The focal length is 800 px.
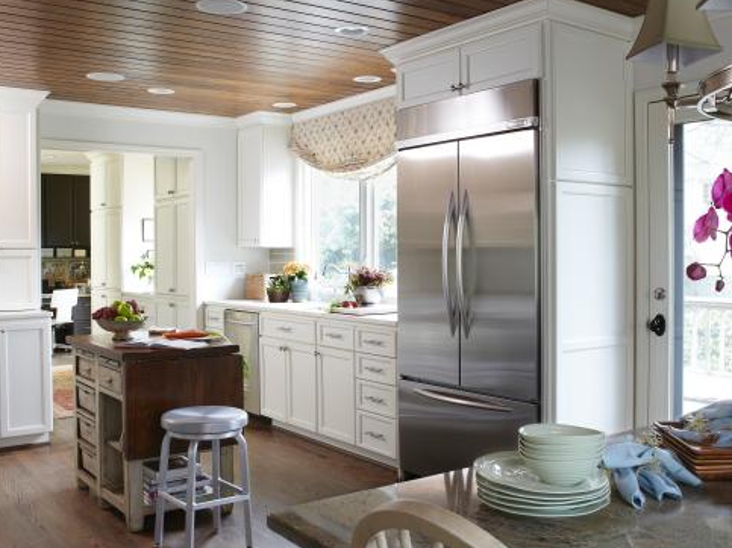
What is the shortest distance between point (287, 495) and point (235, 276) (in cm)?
279

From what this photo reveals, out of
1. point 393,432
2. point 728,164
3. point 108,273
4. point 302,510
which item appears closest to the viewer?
point 302,510

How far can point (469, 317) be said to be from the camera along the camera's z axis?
3.85 meters

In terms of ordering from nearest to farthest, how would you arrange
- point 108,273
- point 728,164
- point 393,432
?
point 728,164 → point 393,432 → point 108,273

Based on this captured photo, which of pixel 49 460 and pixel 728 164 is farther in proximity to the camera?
pixel 49 460

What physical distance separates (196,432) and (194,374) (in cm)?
44

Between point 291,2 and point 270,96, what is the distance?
2155 millimetres

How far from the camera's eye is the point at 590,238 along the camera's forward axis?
3687 millimetres

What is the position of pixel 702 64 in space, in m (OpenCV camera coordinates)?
(1.51, -0.94, 3.54)

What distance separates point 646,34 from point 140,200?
296 inches

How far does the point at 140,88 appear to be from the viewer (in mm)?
5419

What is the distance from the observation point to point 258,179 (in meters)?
6.38

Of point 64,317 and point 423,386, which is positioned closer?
point 423,386

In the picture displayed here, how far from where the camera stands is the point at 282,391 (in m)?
5.63

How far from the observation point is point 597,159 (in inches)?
146

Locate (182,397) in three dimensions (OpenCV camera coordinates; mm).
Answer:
(-837, 564, 3697)

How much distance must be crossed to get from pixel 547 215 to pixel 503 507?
90.6 inches

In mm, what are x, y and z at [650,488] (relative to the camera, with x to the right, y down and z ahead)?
(531, 399, 1488)

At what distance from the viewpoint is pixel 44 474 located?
471cm

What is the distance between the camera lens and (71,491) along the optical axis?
437 centimetres

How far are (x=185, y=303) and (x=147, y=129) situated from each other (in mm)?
1420

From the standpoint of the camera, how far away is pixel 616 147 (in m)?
3.79

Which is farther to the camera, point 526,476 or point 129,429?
point 129,429
